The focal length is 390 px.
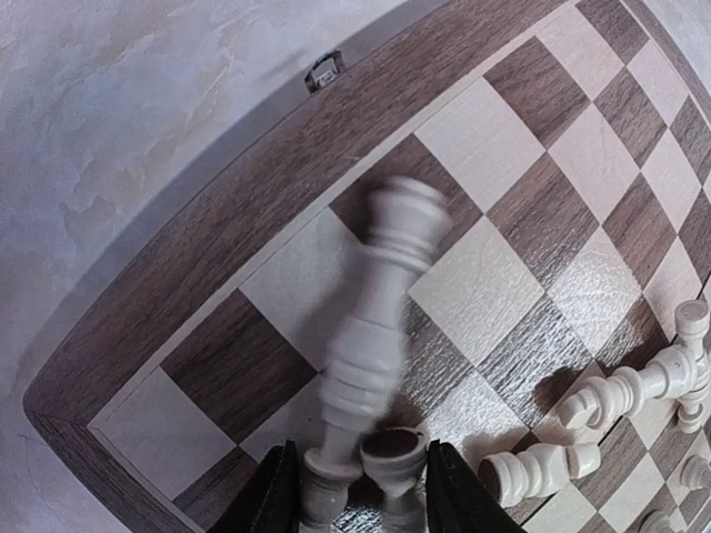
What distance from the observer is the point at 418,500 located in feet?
0.309

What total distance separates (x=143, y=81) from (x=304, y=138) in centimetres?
7.2

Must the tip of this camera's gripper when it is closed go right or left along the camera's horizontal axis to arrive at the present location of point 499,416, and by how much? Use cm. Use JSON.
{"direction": "right", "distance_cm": 4.0}

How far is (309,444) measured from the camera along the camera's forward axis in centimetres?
9.7

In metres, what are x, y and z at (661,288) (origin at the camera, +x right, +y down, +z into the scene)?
(0.110, 0.008, 0.112)

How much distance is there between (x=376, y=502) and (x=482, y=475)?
0.032 meters

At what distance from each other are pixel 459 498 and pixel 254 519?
39mm

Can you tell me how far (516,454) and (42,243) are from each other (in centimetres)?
17.5

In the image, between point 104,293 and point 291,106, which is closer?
point 104,293

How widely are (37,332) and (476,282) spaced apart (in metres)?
0.151

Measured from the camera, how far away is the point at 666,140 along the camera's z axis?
0.113m

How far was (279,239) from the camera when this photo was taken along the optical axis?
0.318 ft

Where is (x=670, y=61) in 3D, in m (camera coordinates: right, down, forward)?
(0.136, -0.089, 0.115)

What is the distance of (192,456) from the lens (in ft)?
0.306

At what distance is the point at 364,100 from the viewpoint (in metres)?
0.100

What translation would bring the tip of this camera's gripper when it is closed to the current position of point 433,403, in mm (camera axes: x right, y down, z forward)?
(20, -14, 7)

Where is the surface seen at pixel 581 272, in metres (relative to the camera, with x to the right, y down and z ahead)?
(0.069, 0.002, 0.107)

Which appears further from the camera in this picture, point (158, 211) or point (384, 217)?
point (158, 211)

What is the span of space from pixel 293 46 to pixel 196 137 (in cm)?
4.6

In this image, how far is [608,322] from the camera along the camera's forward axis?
0.356 feet

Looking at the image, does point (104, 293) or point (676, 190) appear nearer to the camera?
point (104, 293)

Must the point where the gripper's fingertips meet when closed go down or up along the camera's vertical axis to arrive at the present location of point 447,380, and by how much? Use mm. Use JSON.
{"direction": "up", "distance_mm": 20}

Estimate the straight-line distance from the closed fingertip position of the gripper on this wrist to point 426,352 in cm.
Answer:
3.4

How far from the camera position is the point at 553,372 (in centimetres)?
10.6

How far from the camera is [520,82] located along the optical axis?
10.5 centimetres
